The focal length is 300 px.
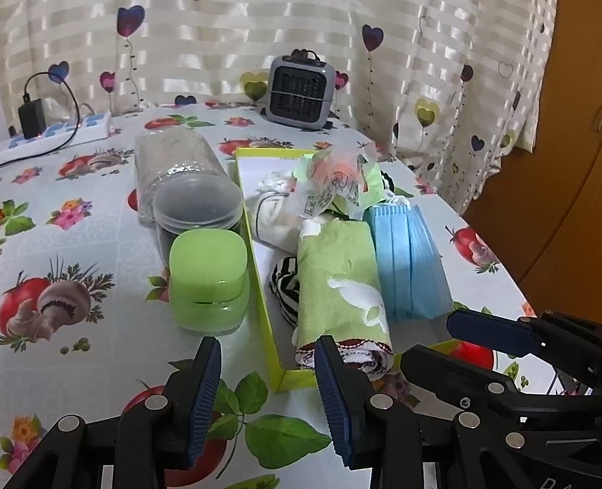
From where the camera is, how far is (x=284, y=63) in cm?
46.3

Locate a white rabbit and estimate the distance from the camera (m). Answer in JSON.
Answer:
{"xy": [357, 294], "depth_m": 0.166}

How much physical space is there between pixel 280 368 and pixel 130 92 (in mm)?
608

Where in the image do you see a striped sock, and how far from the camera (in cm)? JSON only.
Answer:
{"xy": [284, 285], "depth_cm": 20.5}

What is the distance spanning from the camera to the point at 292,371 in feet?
0.505

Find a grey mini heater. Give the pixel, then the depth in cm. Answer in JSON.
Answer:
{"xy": [300, 90], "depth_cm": 48.9}

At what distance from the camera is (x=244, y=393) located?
17.2 centimetres

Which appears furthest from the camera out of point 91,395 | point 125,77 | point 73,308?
point 125,77

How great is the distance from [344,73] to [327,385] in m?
0.718

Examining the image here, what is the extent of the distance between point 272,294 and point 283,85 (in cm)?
41.5

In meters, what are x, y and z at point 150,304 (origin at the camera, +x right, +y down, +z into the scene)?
(-0.113, 0.045, 0.205)

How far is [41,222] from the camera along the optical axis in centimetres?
24.1

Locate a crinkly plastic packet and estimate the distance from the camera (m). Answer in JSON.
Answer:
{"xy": [337, 180], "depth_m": 0.211}

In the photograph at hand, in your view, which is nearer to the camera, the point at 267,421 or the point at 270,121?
the point at 267,421

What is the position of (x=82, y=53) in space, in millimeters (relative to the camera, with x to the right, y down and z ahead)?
(-400, -385, 376)

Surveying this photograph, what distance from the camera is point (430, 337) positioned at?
23.1 centimetres

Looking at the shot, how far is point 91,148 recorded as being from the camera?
37.9 centimetres

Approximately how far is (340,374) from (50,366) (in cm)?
20.0

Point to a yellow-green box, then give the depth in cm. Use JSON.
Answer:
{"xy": [295, 378], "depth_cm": 16.3}

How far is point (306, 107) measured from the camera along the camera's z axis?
1.660 feet

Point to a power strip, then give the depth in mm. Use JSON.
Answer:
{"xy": [56, 136], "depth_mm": 361}

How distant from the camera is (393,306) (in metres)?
0.197

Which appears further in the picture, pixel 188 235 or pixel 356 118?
pixel 356 118
